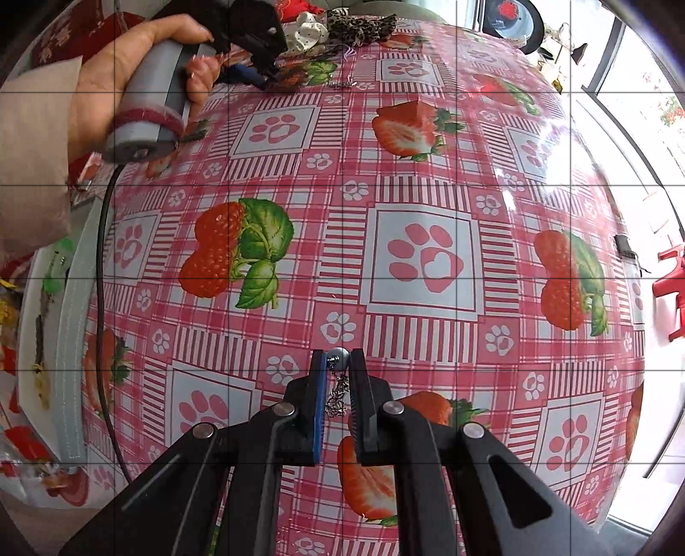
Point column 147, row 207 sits 198 millimeters from the camera.
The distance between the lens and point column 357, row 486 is 120 millimeters.
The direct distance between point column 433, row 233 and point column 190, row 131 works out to 274 millimeters.
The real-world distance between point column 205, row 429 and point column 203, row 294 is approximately 122 millimeters.
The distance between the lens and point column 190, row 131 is 223 millimeters.
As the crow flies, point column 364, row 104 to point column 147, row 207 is 229 millimeters.
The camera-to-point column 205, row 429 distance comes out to 61 millimeters.
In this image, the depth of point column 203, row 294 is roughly 164 millimeters.
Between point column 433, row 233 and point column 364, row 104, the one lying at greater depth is point column 364, row 104.
